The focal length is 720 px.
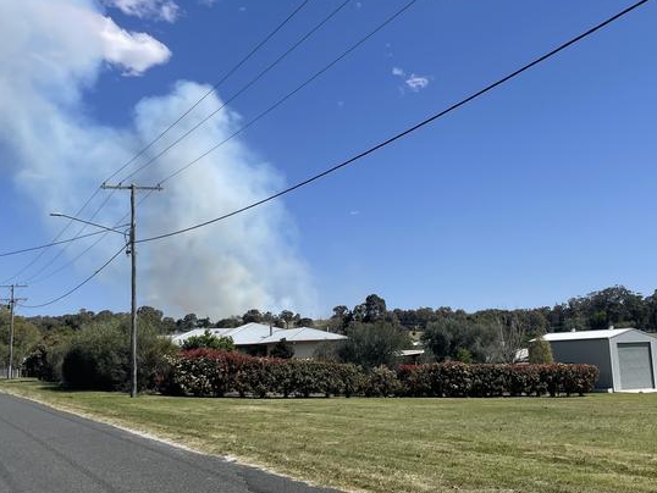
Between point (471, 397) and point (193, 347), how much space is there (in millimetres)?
18428

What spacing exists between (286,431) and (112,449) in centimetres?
463

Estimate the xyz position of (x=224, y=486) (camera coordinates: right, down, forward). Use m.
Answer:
(-1.36, 3.12, 9.27)

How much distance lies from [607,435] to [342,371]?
65.2 ft

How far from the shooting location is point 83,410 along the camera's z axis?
2292 cm

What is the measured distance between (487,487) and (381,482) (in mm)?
1363

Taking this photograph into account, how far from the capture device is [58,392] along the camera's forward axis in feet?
121

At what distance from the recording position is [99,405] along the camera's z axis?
25161 mm

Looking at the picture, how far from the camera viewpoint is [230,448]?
1317cm

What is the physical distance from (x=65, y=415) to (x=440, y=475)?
14.2 metres

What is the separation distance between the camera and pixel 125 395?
3269cm

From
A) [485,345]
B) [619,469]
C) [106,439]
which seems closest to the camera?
[619,469]

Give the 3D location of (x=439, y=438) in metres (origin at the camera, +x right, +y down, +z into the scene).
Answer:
(2.30, 4.02, 14.97)

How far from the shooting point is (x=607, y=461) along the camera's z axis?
1176 centimetres

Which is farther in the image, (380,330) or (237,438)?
(380,330)

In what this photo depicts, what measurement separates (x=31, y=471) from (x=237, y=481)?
3121 mm

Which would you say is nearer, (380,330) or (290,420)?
(290,420)

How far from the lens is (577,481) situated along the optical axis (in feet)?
32.0

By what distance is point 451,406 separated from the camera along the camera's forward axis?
26.9 meters

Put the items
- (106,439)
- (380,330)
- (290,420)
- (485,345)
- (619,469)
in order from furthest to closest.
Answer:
(485,345), (380,330), (290,420), (106,439), (619,469)

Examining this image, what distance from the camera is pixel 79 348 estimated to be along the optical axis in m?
40.8

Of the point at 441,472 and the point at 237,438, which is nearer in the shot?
the point at 441,472

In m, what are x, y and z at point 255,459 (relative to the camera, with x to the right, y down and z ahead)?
(-1.20, 3.51, 11.76)
